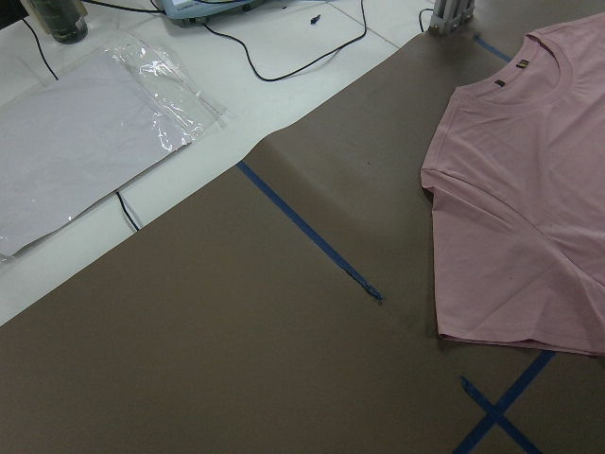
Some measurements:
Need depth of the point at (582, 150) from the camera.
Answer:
54.5 cm.
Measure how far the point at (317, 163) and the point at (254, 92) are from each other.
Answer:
28.4 cm.
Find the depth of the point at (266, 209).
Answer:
53.0 cm.
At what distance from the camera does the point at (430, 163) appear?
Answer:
54.8 cm.
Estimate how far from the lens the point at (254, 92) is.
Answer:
77.3 cm.
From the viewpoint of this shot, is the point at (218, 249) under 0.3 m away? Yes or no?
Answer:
No.
